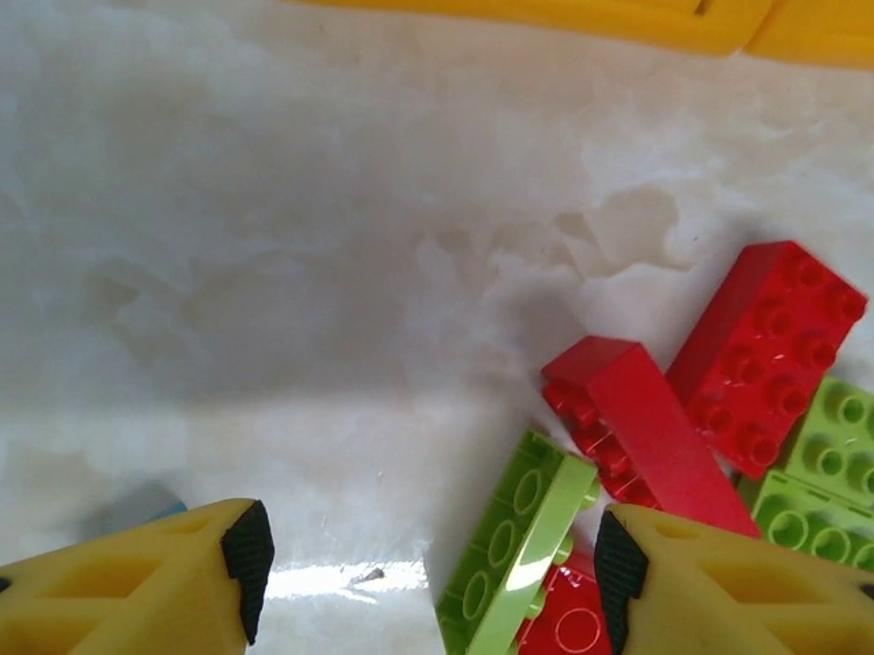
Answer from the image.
Left or right: where is the lime green brick near (519,547) relative to the jaws?
right
How far is the lime green brick near (519,547) in front of your fingers, counting only the gripper's forward direction (cm)? Write numbers in words.
three centimetres
Distance from the jaw tips to the long red brick near (642,430) along the approach axis (cm)? Write numbers in words.
four centimetres
Along the gripper's own up/down axis, how far is the lime green brick near (519,547) from the gripper's pointing line (cm)? Write numbers in words.
down: four centimetres
What left-right shift would put the TCP in line with the long red brick near (642,430) (cm)? Write numbers in words.
right: five centimetres
